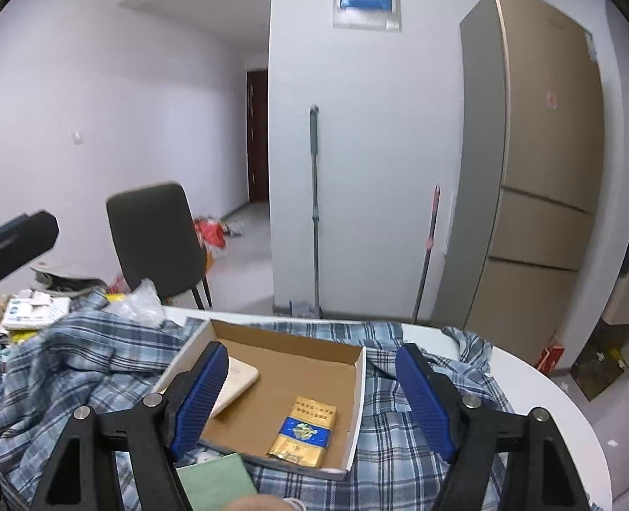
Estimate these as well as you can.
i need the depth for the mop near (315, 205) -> 1.322 m.
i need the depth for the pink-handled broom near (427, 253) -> 1.003 m.
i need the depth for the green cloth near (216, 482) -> 0.174 m.
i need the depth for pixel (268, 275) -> 2.165 m.
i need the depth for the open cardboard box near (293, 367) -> 0.360 m.
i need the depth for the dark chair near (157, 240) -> 0.968 m.
